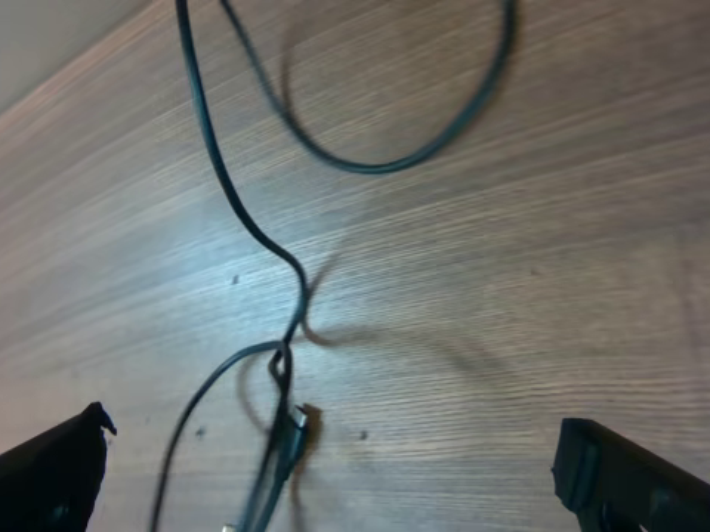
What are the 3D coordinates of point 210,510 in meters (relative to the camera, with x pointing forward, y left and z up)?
(0.368, 0.112, -0.191)

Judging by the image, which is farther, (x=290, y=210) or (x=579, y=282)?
(x=290, y=210)

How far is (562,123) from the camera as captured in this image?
0.258m

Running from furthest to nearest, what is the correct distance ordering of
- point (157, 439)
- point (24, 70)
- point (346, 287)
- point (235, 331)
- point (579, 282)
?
1. point (24, 70)
2. point (157, 439)
3. point (235, 331)
4. point (346, 287)
5. point (579, 282)

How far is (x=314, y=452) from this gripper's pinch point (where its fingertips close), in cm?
25.1

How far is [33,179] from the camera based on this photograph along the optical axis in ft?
1.526

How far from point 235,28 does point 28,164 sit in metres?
0.276

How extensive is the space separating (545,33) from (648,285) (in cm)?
14.3

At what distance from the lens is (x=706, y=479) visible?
233 millimetres

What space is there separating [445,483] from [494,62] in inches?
9.71

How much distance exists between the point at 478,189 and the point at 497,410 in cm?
12.6

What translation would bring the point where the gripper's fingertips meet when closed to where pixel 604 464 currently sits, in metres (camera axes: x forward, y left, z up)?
(-0.012, -0.046, 0.001)

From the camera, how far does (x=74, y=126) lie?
1.427ft

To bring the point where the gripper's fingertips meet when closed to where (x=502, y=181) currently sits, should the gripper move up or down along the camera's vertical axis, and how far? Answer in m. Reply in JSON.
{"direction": "up", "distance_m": 0.082}

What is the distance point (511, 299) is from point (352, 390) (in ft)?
0.383

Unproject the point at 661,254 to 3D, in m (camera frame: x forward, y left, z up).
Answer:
(0.239, -0.150, 0.005)

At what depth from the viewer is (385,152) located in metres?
0.301

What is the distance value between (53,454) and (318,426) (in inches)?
10.32

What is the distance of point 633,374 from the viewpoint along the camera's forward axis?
0.805 ft

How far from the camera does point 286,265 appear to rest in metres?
0.335

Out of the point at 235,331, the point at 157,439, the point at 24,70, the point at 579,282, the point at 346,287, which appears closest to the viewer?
the point at 579,282

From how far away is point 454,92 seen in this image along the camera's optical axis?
0.927 feet

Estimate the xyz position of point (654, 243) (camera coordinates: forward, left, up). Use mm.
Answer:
(241, -148, 11)

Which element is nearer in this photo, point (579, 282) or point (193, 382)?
point (579, 282)

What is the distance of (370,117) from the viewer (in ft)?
1.003

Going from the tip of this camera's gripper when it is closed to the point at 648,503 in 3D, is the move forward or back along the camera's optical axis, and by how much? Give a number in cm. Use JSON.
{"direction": "back", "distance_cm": 2.2}

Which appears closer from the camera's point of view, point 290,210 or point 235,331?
point 290,210
